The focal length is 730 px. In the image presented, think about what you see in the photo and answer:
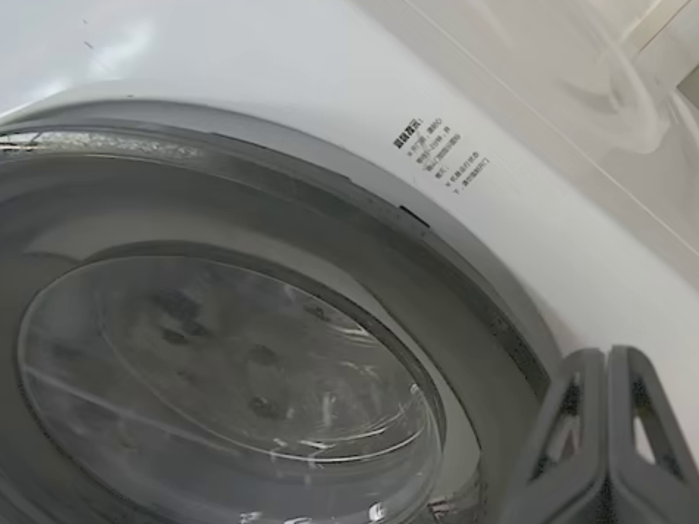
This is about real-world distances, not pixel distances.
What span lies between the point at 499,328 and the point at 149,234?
0.201 meters

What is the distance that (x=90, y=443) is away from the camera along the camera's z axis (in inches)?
24.63

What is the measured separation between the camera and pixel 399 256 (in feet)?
1.342

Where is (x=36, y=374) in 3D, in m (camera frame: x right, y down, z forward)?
(-0.208, 0.080, 0.579)

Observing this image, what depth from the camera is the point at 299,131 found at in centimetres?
42.9

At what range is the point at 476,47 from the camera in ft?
1.516

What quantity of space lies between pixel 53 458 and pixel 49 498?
0.034 m

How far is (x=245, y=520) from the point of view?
0.639 meters

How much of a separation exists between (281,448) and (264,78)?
0.299 metres

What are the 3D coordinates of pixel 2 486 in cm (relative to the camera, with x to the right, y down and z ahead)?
(-24.6, 16.6, 61.3)

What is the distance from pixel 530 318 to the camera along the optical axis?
1.432 ft

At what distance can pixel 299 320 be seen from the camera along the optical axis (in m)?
0.512

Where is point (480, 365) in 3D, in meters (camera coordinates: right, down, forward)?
(0.075, 0.062, 0.430)

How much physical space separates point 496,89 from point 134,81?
19.6cm

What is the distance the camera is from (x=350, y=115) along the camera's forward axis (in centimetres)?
41.9

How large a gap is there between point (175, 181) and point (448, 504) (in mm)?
287

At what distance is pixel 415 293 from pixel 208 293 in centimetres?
16.7

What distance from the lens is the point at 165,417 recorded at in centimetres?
61.5
